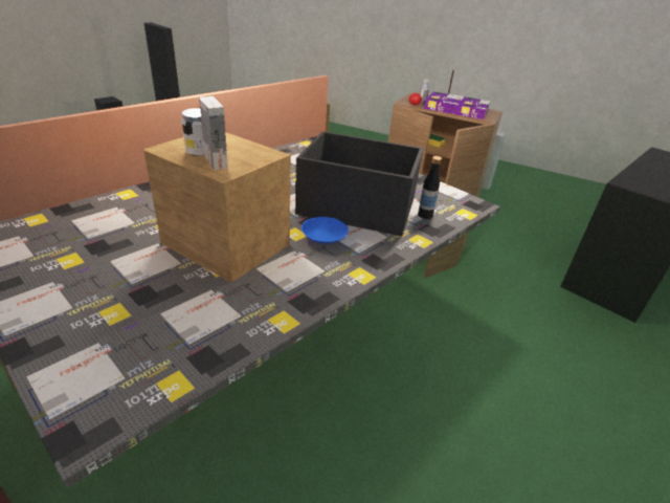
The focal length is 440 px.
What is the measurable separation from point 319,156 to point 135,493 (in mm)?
1340

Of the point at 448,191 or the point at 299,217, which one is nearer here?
the point at 299,217

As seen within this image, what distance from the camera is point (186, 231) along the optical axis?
4.214 ft

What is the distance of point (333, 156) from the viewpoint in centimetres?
176.9

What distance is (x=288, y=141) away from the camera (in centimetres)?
220.4

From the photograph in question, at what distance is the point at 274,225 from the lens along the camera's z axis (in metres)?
1.340

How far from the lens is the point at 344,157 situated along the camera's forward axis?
5.764ft

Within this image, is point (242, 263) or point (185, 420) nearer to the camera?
point (242, 263)

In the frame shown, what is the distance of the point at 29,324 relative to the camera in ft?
3.542

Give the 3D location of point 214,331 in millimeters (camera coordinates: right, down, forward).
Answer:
(-302, 200, 1101)

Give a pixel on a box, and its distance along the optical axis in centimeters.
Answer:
(214,132), 110.0 centimeters

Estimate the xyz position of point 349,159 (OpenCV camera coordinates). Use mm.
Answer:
(56, -365, 1757)

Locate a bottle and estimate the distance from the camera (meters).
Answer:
[430, 191], 1.593 meters

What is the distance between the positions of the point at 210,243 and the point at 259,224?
0.475 ft

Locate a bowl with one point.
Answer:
(325, 230)

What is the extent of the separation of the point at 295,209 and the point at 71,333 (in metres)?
0.813

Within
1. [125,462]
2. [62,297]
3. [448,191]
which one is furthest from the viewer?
[448,191]

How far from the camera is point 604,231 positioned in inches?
89.58

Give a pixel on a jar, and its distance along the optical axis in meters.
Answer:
(193, 132), 1.179 meters

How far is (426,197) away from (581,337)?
125.5 cm

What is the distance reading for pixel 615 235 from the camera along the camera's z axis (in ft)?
7.373
